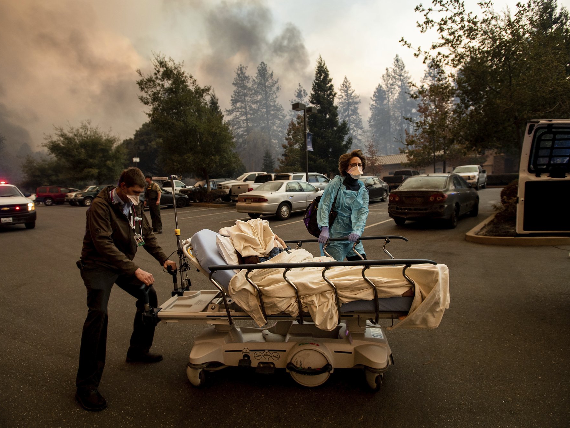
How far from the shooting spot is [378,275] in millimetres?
2592

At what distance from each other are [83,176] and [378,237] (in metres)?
36.6

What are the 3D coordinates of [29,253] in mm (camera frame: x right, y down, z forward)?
(-6668, 1029, 8842)

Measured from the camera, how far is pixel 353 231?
3697 millimetres

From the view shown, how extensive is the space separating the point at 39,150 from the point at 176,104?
55.6 m

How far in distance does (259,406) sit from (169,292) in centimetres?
317

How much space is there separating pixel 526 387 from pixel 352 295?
5.47 feet

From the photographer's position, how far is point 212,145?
2329 cm

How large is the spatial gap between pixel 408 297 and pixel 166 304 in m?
2.08

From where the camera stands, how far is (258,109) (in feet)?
258

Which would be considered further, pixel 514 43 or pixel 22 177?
pixel 22 177

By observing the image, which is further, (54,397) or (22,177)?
(22,177)

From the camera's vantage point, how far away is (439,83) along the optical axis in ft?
40.3

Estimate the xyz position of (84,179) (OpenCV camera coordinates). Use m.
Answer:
(-20.05, -3.46, 33.83)

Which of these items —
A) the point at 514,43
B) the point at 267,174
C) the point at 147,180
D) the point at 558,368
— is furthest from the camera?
the point at 267,174

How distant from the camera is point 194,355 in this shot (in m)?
2.81

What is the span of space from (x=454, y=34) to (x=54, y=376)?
12595mm

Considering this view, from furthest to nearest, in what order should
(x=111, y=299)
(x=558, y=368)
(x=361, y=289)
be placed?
(x=111, y=299) → (x=558, y=368) → (x=361, y=289)

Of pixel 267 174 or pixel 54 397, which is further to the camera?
pixel 267 174

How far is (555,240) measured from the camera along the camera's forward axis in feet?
23.8

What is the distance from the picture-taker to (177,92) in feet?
74.6

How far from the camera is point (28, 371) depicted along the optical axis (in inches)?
126

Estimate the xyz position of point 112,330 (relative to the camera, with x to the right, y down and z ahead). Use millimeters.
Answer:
(-2054, 1387, 4031)
